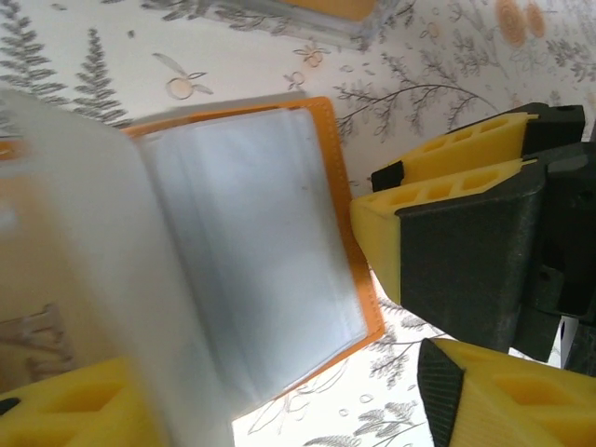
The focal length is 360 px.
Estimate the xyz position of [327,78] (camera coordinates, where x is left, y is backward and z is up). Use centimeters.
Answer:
(-1.2, -16.6, 6.7)

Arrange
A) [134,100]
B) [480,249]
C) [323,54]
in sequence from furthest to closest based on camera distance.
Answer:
[323,54] → [134,100] → [480,249]

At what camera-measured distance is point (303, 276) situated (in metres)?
0.131

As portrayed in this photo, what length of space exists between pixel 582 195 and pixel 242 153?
95mm

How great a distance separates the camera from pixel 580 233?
0.296 feet

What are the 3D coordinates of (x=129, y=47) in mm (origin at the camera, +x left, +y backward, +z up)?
(58, -121, 60)

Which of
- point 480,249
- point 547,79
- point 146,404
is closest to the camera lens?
point 146,404

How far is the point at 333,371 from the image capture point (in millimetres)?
153

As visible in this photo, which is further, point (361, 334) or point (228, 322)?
point (361, 334)

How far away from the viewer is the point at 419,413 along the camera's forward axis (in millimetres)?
177

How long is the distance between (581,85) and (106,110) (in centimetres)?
38.3

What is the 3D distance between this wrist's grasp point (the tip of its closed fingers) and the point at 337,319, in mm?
47

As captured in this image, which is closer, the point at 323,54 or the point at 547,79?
the point at 323,54

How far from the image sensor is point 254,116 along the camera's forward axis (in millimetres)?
125

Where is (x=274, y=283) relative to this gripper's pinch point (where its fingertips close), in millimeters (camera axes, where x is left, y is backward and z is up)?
(11, -31, 14)

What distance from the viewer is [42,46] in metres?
0.108

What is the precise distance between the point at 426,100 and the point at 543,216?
12.9cm

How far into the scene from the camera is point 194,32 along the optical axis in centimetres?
13.3

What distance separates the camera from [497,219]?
0.300ft

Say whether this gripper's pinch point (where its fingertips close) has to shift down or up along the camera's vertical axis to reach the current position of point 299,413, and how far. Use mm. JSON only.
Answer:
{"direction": "down", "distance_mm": 40}

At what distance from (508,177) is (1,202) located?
0.437 feet

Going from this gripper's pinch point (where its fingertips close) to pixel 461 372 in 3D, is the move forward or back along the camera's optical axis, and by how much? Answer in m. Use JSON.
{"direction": "back", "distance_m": 0.023}

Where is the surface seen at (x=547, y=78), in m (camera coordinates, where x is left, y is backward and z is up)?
(-0.196, -0.286, 0.116)

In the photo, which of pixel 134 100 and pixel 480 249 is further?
pixel 134 100

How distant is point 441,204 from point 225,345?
79 mm

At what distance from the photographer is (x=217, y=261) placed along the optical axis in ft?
0.379
